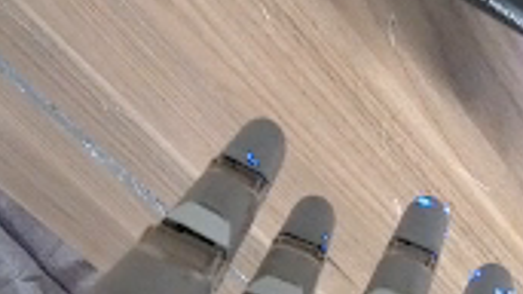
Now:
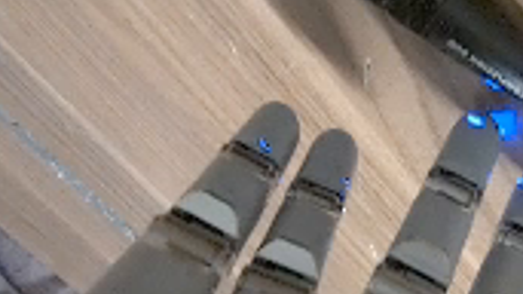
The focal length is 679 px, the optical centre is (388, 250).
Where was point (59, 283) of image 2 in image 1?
[88, 267]
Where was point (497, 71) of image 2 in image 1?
[512, 13]
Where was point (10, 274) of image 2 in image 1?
[42, 259]
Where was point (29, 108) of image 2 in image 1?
[65, 89]
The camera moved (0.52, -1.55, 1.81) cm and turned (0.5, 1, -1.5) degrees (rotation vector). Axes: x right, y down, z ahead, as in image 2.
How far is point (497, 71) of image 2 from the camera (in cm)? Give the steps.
In image 1: (512, 13)
Lens distortion: small, but non-square pixels can throw off triangulation
Estimated depth ≈ 15.5 cm
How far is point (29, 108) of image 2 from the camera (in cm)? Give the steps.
In image 1: (65, 89)
Lens distortion: small, but non-square pixels can throw off triangulation
Estimated depth ≈ 35.4 cm
